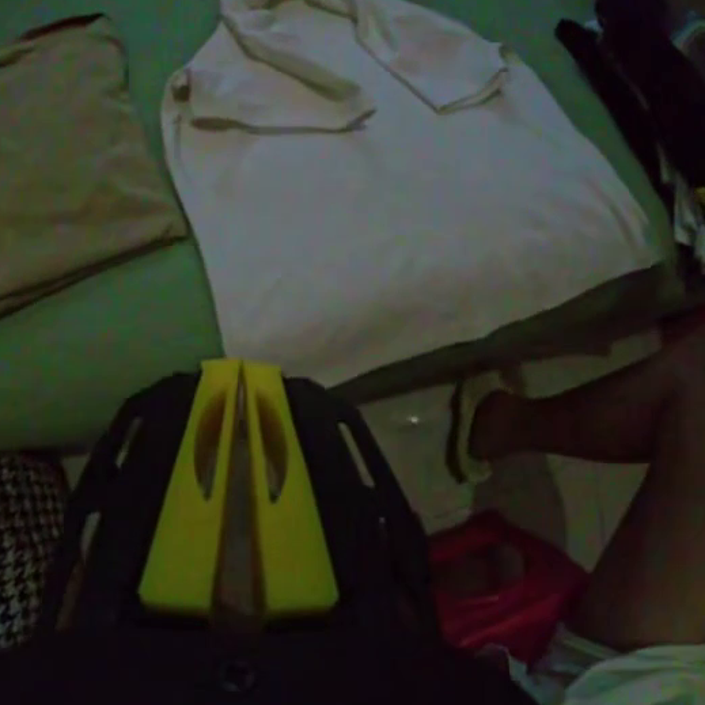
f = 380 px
the point at (238, 113) camera range: 54 cm
the point at (50, 341) camera range: 42 cm
camera depth of the point at (211, 260): 49 cm
the point at (131, 182) z distance from camera: 47 cm
the point at (227, 65) depth value: 57 cm
lens-to-point at (194, 275) distance: 49 cm
